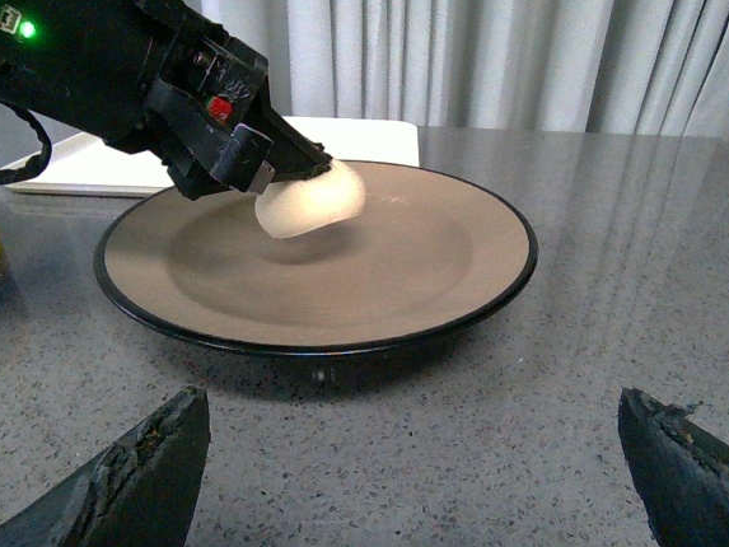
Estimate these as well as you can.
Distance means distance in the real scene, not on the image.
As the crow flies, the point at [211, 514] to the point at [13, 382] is 0.13m.
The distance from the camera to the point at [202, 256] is 0.29m.
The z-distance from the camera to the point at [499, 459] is 0.20m.
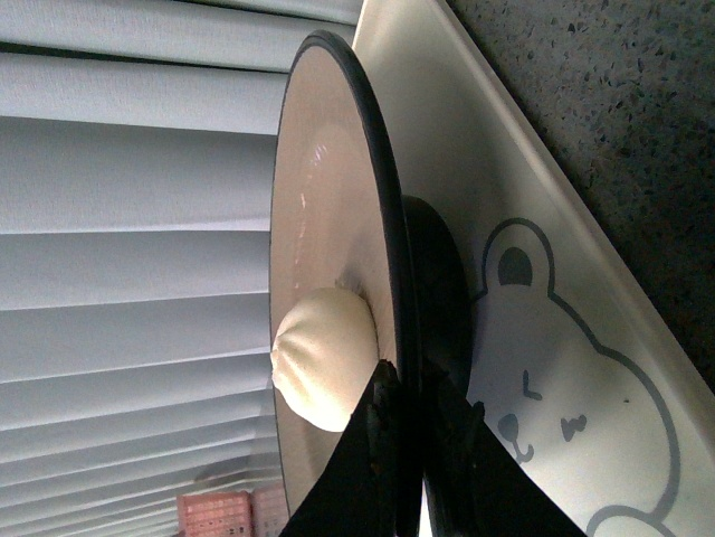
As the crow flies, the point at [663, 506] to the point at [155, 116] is 0.33m.
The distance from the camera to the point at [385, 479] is 0.06m.
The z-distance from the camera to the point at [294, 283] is 0.27m.
